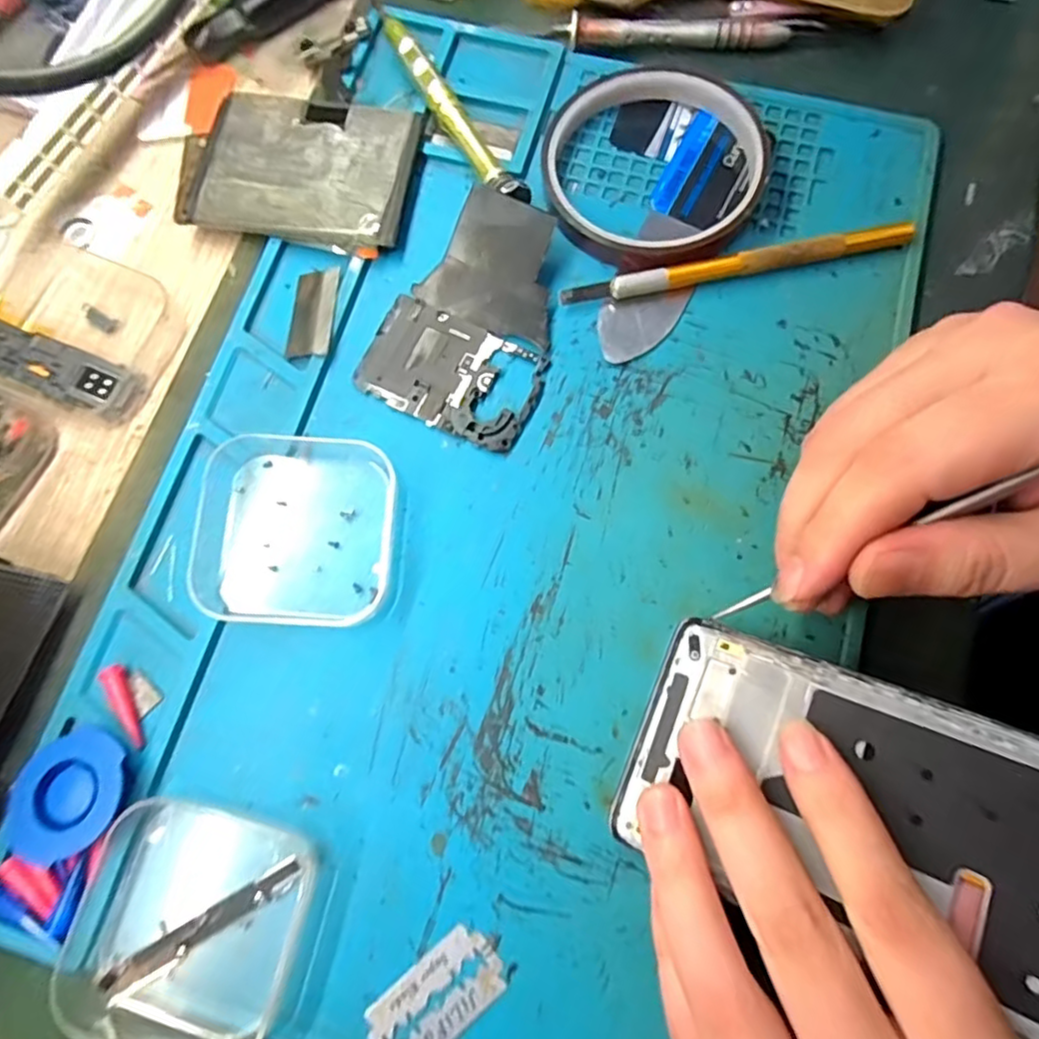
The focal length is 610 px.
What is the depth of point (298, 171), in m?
0.24
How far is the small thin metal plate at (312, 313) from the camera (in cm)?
23.7
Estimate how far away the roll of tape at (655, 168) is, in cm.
24.1
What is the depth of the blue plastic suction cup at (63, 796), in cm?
18.8
